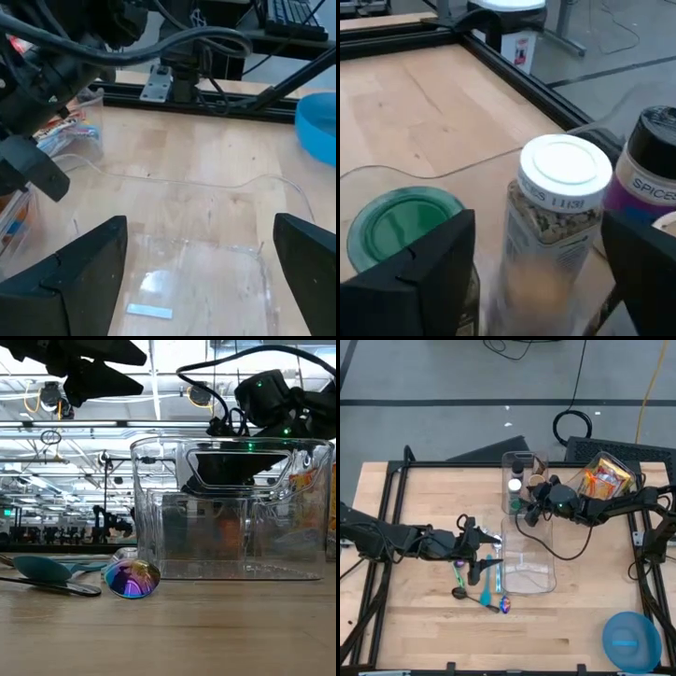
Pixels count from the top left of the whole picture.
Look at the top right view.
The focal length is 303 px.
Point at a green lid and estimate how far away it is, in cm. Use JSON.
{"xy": [395, 227], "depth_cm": 11.4}
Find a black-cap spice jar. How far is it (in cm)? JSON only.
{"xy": [664, 161], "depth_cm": 16.4}
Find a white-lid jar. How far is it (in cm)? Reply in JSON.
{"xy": [555, 216], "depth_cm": 13.8}
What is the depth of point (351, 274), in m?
0.211
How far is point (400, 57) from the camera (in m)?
0.470
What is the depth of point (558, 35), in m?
2.900
